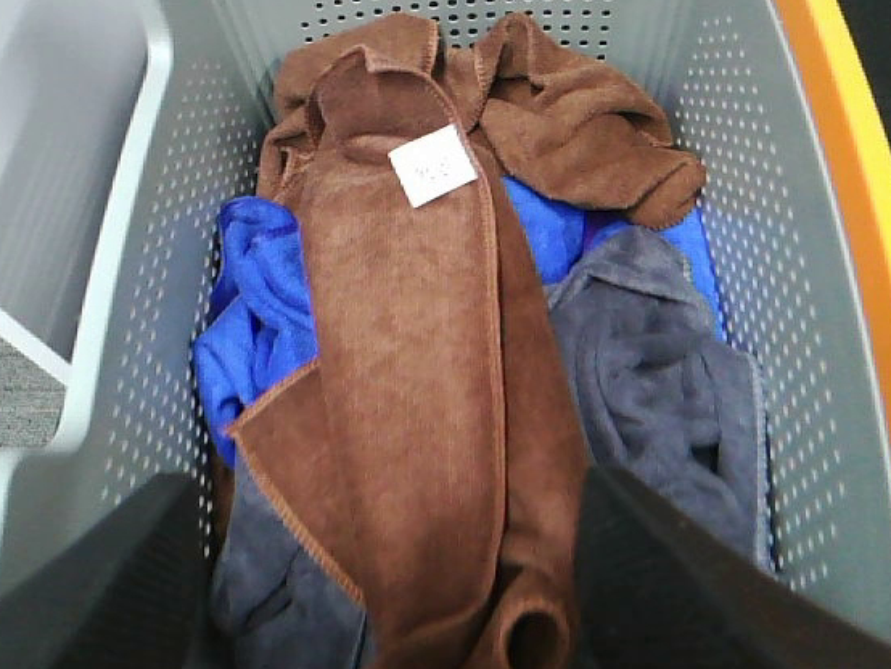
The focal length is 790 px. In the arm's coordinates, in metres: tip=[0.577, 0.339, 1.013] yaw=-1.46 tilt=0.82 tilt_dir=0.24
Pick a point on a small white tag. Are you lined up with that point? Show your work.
Small white tag: at (431, 164)
Where the gripper would land if lowered vertically: (441, 625)
Error right in the image ~ 0.003 m
Error up in the image ~ 0.187 m
Image right, in the arm's axes = (cos(yaw), sin(yaw)) = (cos(-1.46), sin(-1.46)) = (0.111, -0.994)
Image up, in the arm's axes = (-sin(yaw), cos(yaw)) = (0.994, 0.111)
Move = error right * image right + error up * image up = 0.003 * (0.111, -0.994) + 0.187 * (0.994, 0.111) = (0.186, 0.018) m
Goal = tip + move = (0.577, 0.339) + (0.186, 0.018) = (0.763, 0.357) m
Length of the move = sqrt(0.186**2 + 0.018**2) = 0.187 m
Lined up (within 0.02 m)? 0.187 >= 0.02, so no
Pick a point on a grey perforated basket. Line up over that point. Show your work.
Grey perforated basket: at (693, 31)
Where the gripper would land if lowered vertically: (441, 625)
Error right in the image ~ 0.130 m
Error up in the image ~ 0.272 m
Image right, in the arm's axes = (cos(yaw), sin(yaw)) = (cos(-1.46), sin(-1.46)) = (0.111, -0.994)
Image up, in the arm's axes = (-sin(yaw), cos(yaw)) = (0.994, 0.111)
Move = error right * image right + error up * image up = 0.130 * (0.111, -0.994) + 0.272 * (0.994, 0.111) = (0.285, -0.099) m
Goal = tip + move = (0.577, 0.339) + (0.285, -0.099) = (0.862, 0.240) m
Length of the move = sqrt(0.285**2 + (-0.099)**2) = 0.302 m
Lined up to begin with (within 0.02 m)? 0.302 >= 0.02, so no
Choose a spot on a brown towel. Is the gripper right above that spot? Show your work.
Brown towel: at (422, 459)
Where the gripper would land if lowered vertically: (441, 625)
Error right in the image ~ -0.005 m
Error up in the image ~ 0.061 m
Image right, in the arm's axes = (cos(yaw), sin(yaw)) = (cos(-1.46), sin(-1.46)) = (0.111, -0.994)
Image up, in the arm's axes = (-sin(yaw), cos(yaw)) = (0.994, 0.111)
Move = error right * image right + error up * image up = -0.005 * (0.111, -0.994) + 0.061 * (0.994, 0.111) = (0.060, 0.012) m
Goal = tip + move = (0.577, 0.339) + (0.060, 0.012) = (0.637, 0.351) m
Length of the move = sqrt(0.060**2 + 0.012**2) = 0.061 m
Lined up (within 0.02 m)? 0.061 >= 0.02, so no
